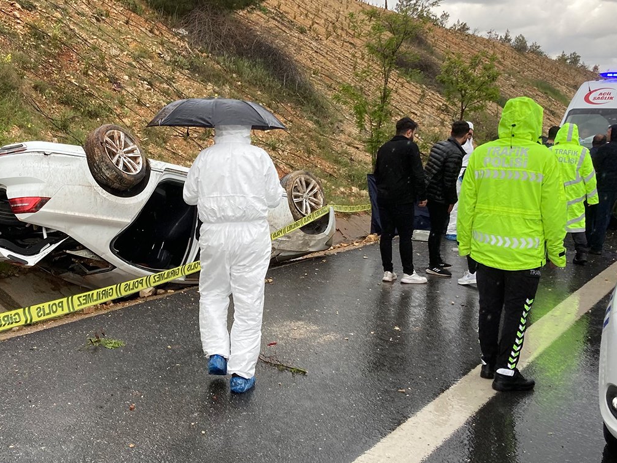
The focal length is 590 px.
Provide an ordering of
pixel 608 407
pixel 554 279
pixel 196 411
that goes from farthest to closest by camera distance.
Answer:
1. pixel 554 279
2. pixel 196 411
3. pixel 608 407

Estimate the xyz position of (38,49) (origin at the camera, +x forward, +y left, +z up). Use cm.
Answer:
(1078, 501, 338)

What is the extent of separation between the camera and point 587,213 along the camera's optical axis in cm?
889

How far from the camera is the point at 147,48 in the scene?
43.8 feet

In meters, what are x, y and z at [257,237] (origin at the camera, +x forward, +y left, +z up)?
(3.70, 0.32, -0.04)

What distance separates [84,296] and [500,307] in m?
3.43

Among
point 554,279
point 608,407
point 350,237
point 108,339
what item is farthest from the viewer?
point 350,237

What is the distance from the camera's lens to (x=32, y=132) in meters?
8.16

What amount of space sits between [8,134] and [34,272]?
2.70 m

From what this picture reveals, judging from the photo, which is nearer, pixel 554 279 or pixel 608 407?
pixel 608 407

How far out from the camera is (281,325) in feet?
16.7

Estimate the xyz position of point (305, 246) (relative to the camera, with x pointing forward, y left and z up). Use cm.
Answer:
(759, 4, -19)

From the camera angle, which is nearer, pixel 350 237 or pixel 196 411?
pixel 196 411

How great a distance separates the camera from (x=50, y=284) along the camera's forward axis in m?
6.08

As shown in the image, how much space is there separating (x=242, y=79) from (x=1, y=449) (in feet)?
41.6

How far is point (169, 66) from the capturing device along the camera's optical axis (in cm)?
1324

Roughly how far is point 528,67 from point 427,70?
616 inches

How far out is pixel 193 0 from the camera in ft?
50.5

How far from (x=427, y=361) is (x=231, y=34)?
42.9 feet

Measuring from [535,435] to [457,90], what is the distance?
1097 centimetres

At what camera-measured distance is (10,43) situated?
1040 cm

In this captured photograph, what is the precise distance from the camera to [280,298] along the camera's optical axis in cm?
591

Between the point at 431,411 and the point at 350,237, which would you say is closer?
the point at 431,411
